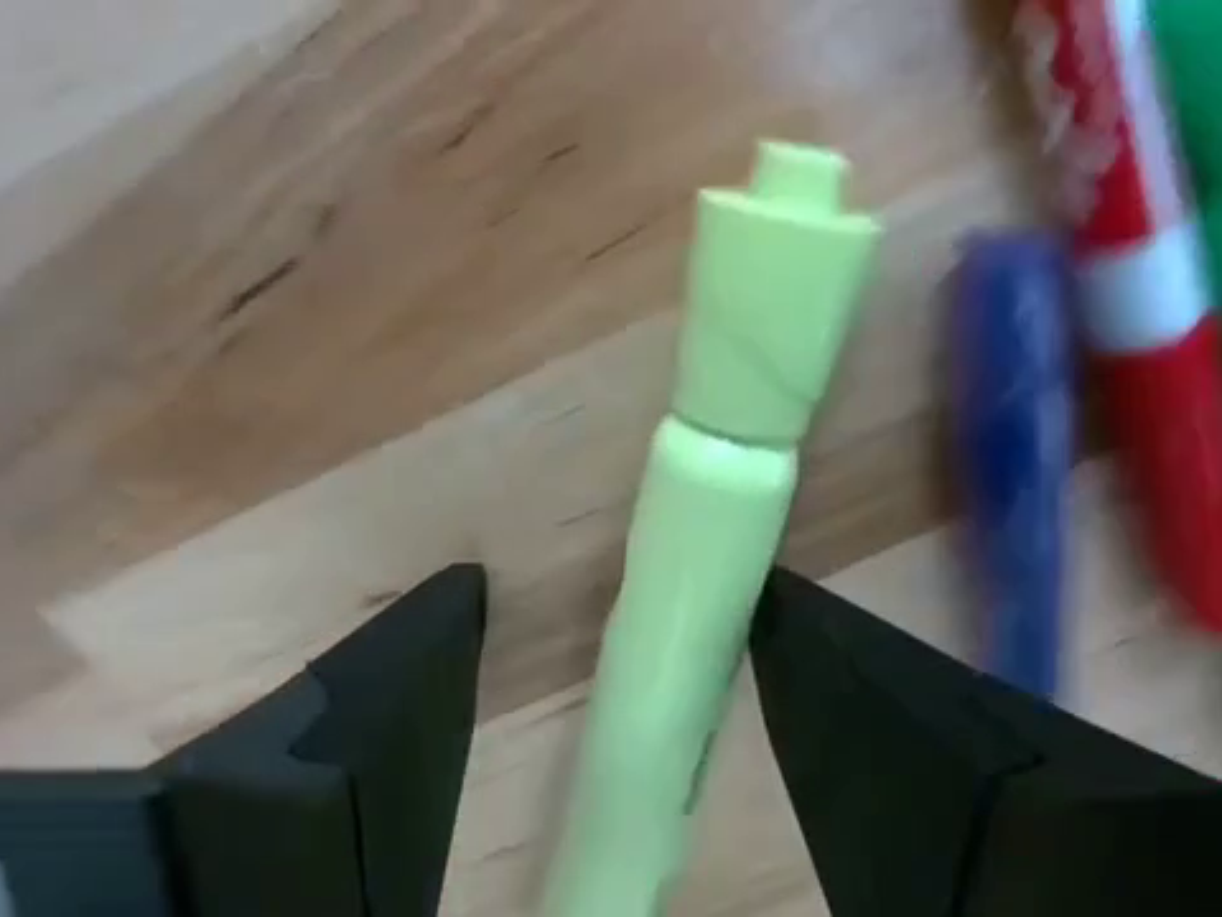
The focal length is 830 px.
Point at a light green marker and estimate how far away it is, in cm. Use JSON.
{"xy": [711, 513], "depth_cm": 9.0}
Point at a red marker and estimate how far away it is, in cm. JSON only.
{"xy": [1157, 334], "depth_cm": 8.6}
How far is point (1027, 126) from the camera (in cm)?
8.8
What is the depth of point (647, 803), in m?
0.104
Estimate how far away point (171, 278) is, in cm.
9.0
